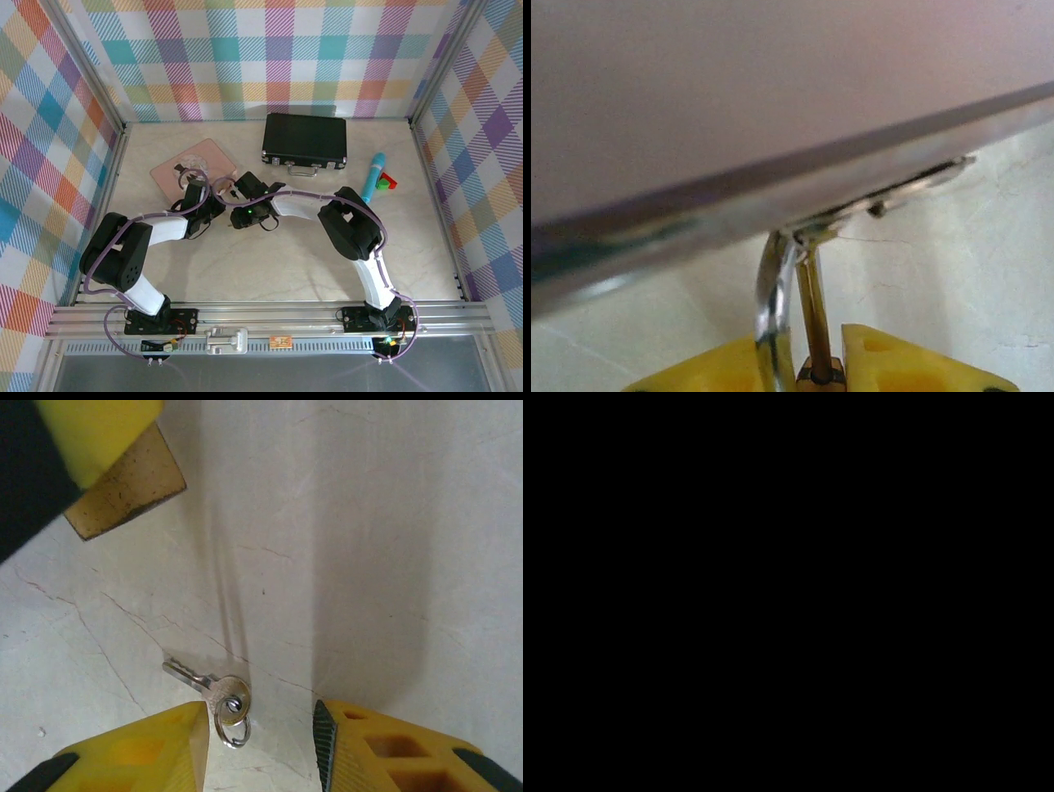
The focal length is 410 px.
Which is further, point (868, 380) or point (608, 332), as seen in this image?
point (608, 332)

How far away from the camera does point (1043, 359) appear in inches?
6.91

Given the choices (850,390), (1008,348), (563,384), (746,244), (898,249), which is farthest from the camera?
(1008,348)

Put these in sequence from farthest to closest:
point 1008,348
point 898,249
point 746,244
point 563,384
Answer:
point 1008,348 → point 898,249 → point 746,244 → point 563,384

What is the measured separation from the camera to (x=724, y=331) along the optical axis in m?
0.108

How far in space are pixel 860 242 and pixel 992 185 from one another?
76mm

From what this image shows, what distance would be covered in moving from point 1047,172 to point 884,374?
0.555ft

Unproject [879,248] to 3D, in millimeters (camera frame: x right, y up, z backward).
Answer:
(30, -18, -137)

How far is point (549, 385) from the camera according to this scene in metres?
0.089

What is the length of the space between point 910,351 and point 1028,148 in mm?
152

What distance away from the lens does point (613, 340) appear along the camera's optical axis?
9.6cm

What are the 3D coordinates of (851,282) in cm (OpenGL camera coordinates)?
(1.9, -2.7, -13.0)

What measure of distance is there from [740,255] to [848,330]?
0.128ft

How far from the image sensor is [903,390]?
0.229ft

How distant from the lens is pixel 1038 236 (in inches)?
7.21

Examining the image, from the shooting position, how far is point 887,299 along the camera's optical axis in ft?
0.446

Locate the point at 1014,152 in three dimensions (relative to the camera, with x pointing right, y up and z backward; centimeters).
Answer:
(10.1, 2.0, -18.1)

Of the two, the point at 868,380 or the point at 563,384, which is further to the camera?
the point at 563,384

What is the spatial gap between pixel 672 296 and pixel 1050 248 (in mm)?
174

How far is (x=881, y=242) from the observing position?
13.7cm

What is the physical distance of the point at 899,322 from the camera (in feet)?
0.451

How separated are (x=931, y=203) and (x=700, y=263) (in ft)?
0.291

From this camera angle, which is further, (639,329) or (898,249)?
(898,249)
